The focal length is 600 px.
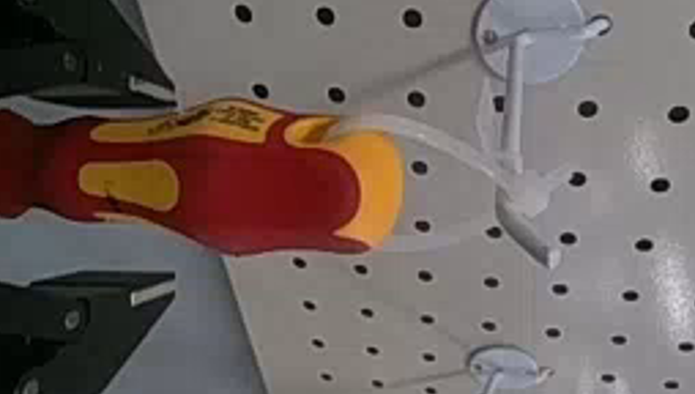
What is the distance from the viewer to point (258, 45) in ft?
0.690

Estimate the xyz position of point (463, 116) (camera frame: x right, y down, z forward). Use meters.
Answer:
(0.041, -0.028, 0.204)

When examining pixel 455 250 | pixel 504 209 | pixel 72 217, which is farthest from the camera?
pixel 455 250

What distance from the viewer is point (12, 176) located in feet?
0.451

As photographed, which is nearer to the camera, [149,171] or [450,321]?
[149,171]

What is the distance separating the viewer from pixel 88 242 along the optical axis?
358 millimetres

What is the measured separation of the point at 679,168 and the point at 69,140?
182 millimetres

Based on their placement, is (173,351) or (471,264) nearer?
(471,264)

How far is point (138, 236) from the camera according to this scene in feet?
1.130

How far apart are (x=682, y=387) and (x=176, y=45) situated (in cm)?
26.3

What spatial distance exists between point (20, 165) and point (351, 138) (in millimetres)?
75

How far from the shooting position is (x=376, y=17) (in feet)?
0.627

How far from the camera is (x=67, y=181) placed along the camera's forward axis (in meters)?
0.132

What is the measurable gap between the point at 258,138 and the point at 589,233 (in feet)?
0.501

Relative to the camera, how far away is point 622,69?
177 mm

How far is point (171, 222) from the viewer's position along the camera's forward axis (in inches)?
4.84

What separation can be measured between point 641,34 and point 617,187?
58mm

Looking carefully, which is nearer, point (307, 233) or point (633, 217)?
point (307, 233)

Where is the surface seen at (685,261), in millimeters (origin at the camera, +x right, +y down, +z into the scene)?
(131, 25, 215)

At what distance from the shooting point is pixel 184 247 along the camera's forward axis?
0.339m

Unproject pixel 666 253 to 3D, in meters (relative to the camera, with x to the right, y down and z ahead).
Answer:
(0.123, 0.022, 0.216)

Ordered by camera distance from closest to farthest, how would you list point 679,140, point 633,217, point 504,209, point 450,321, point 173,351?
point 504,209
point 679,140
point 633,217
point 450,321
point 173,351

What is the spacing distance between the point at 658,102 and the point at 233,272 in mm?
201
